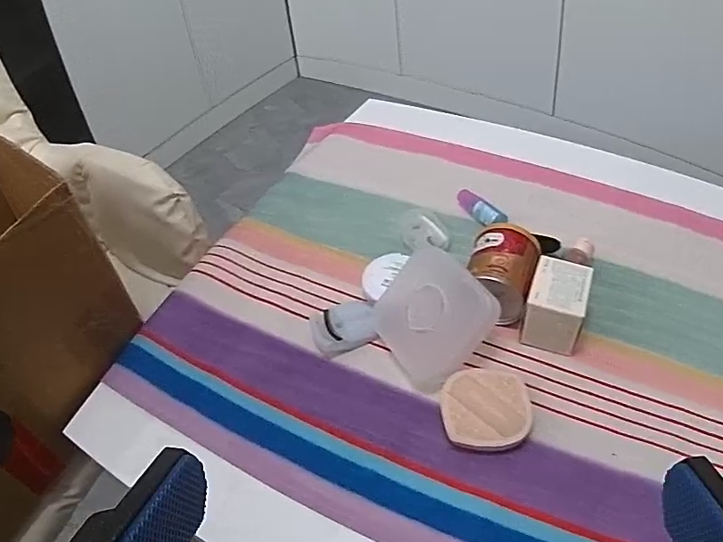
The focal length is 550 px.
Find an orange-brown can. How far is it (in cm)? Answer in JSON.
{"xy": [505, 264], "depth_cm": 41.4}
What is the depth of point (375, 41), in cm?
146.5
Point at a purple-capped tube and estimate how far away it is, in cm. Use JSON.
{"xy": [482, 206], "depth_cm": 51.3}
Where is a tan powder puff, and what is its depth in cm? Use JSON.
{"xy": [487, 411], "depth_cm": 37.4}
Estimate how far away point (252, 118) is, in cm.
156.0
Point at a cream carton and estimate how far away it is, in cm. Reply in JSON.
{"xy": [558, 304], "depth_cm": 38.9}
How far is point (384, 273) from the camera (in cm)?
46.2
